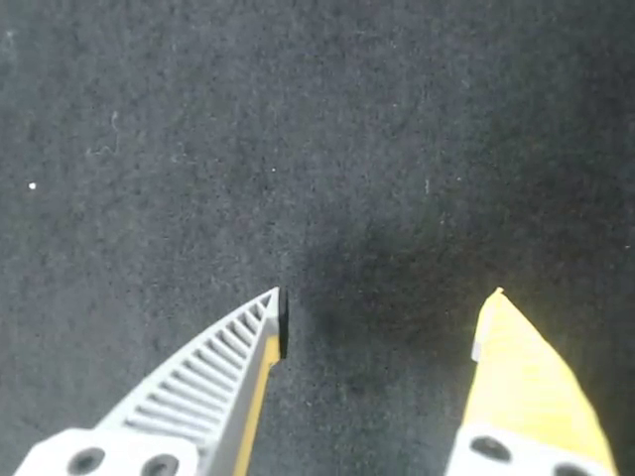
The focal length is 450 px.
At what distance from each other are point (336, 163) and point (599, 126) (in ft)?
0.245

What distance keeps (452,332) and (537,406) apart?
0.181 ft

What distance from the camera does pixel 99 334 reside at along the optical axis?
0.477 ft

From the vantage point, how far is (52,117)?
14.4 centimetres

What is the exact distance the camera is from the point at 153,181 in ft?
0.464

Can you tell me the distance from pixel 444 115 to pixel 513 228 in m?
0.038

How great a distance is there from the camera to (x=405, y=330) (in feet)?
0.444

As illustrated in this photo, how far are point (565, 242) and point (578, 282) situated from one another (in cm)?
1.2

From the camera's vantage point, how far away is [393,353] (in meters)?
0.136

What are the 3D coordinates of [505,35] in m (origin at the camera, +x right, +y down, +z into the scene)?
(0.057, -0.056, 0.129)

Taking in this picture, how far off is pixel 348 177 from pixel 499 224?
0.046m

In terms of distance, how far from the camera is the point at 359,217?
0.444 feet

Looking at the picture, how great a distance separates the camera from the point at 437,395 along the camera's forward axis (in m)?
0.135

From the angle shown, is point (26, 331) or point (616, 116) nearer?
point (616, 116)

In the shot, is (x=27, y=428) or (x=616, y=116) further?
(x=27, y=428)

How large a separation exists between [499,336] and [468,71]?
0.250 feet

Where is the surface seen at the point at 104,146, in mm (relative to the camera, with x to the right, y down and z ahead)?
(-64, -27, 143)

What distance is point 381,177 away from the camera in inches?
5.29

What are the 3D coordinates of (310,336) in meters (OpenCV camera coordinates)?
(0.001, 0.032, 0.138)

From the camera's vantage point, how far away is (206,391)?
0.089 metres
